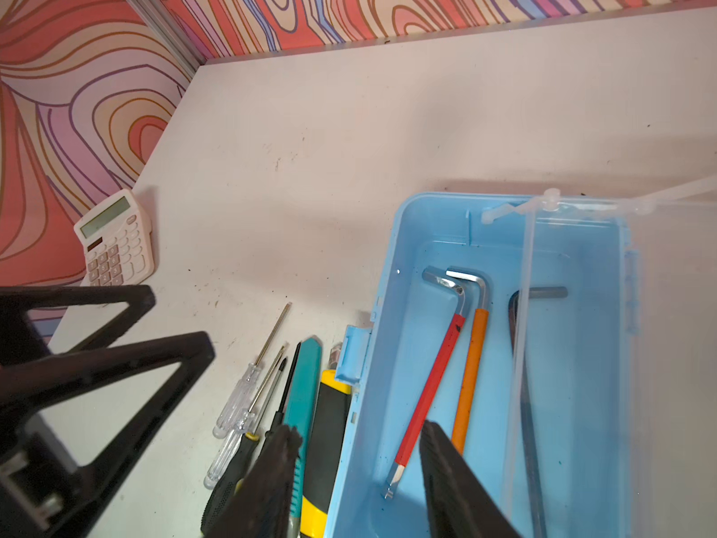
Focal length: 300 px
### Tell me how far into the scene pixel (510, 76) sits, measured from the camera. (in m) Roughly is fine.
0.36 m.

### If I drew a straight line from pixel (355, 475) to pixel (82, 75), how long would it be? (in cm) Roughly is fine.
71 cm.

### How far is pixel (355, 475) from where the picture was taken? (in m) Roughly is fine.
0.22 m.

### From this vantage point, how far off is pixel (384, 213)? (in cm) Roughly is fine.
35 cm.

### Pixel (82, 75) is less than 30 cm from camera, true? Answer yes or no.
No.

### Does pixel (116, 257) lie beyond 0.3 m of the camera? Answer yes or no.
Yes.

